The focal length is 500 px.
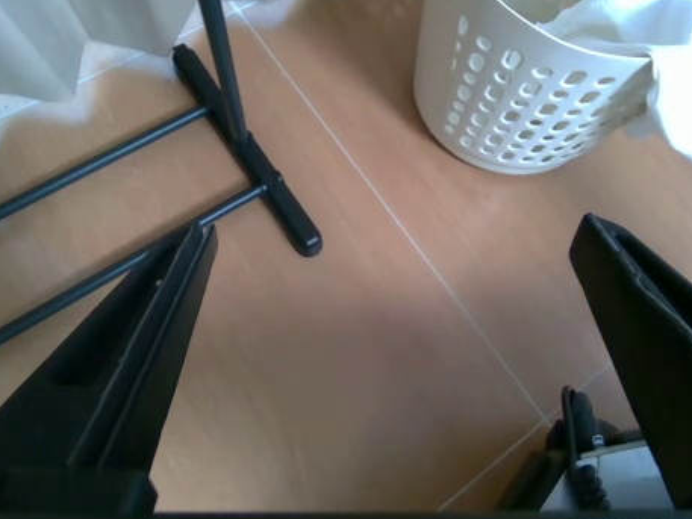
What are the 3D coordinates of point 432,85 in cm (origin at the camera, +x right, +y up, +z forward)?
(12.3, 25.1, 71.1)

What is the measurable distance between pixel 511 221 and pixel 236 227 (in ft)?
1.423

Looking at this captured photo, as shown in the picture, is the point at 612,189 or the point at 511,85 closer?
the point at 511,85

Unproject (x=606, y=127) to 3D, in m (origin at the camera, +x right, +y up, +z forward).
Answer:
(0.351, 0.178, 0.661)

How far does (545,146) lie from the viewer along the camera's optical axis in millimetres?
697

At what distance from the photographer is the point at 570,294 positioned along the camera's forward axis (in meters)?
0.765

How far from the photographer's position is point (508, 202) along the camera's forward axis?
0.809 m

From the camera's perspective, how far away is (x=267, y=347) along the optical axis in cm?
70.7

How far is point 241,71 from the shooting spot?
0.845m

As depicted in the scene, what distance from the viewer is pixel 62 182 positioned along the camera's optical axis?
2.426 ft

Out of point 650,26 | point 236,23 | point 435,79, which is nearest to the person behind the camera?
point 650,26

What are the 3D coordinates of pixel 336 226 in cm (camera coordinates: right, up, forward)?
(-1.5, 5.2, 77.2)

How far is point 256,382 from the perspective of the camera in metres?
0.691

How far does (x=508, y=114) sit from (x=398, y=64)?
30.5cm

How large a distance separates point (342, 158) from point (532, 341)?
41.1 centimetres

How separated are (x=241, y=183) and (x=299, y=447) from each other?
0.400m

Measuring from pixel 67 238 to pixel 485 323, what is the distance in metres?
0.630

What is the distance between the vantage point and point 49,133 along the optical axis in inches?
30.80

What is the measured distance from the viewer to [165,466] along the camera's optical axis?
0.647 meters

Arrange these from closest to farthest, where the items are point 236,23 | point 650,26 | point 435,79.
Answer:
1. point 650,26
2. point 435,79
3. point 236,23

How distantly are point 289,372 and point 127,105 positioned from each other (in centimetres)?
50.6

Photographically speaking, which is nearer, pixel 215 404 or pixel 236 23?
pixel 215 404

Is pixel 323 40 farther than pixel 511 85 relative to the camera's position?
Yes
